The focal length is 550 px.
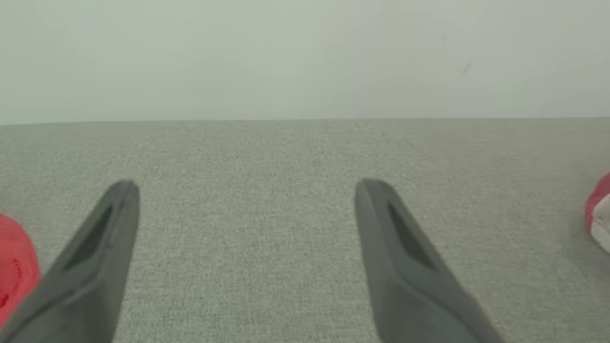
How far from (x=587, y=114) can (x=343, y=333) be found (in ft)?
1.877

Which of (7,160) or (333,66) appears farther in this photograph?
(333,66)

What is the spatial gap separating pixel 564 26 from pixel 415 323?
0.657m

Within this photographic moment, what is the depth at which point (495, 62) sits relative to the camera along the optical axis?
0.657 m

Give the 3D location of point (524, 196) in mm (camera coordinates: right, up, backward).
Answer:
(139, -16, -367)

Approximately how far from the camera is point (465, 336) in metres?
0.077

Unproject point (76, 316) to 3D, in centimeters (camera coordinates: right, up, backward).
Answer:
(-3.3, -2.1, -7.6)

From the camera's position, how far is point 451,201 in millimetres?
356

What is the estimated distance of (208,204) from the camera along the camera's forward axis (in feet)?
1.118

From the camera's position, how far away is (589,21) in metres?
0.649

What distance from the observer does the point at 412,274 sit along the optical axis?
0.088m

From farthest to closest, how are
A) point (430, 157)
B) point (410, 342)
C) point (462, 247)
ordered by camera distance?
point (430, 157) > point (462, 247) > point (410, 342)

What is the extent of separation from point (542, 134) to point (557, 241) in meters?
0.166

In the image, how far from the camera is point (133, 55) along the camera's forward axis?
0.592 m

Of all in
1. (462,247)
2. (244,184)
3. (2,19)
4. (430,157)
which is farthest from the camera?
(2,19)

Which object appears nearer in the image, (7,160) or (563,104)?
(7,160)

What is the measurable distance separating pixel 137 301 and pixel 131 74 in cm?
39.4

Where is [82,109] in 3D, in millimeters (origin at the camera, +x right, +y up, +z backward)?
(-262, 72, -614)

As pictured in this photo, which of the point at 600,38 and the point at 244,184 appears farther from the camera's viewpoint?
the point at 600,38

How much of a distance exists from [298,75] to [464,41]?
0.192 meters

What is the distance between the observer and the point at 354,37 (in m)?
0.618

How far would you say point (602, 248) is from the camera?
1.060 ft

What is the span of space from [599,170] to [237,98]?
14.72 inches
